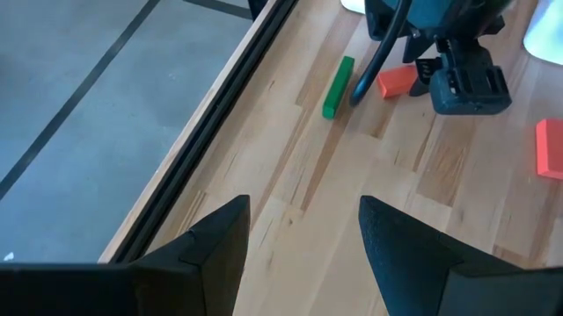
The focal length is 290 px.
**Seen from the camera, does reaching the green block near 345,71 from its left put the hand between the red block near 546,163 and the green block near 345,71?**
no

**With x increasing rightward in the image, would sorting the list [the green block near 345,71, the red block near 546,163] by descending x leave it unchanged?**
no

